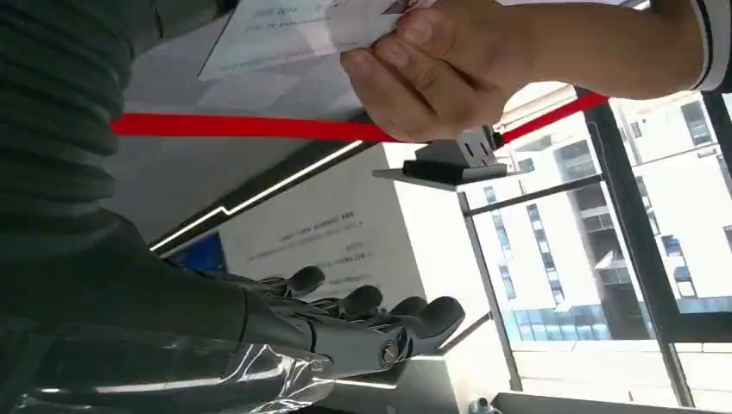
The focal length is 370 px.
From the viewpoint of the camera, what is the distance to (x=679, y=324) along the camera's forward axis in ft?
8.656

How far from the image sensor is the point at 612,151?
2.829m

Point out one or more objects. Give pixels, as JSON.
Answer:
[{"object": "card", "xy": [293, 29]}]

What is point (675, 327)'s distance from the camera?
265.1 cm
